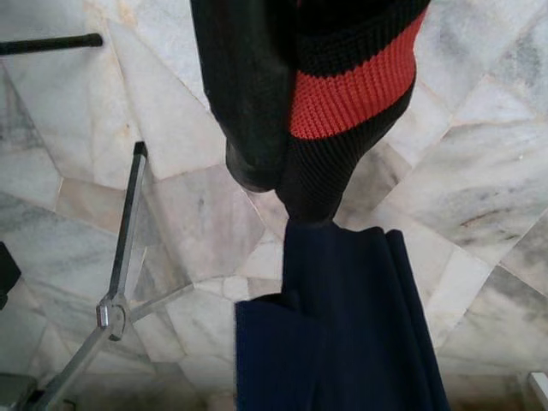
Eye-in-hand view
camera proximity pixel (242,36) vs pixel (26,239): Pixel (242,36)
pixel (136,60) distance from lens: 66.6 centimeters
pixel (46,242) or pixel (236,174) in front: Pixel (236,174)
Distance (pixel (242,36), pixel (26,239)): 108.1 centimeters
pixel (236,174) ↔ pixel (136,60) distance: 69.7 centimeters
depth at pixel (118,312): 58.0 centimeters
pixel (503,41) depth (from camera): 59.6 centimeters
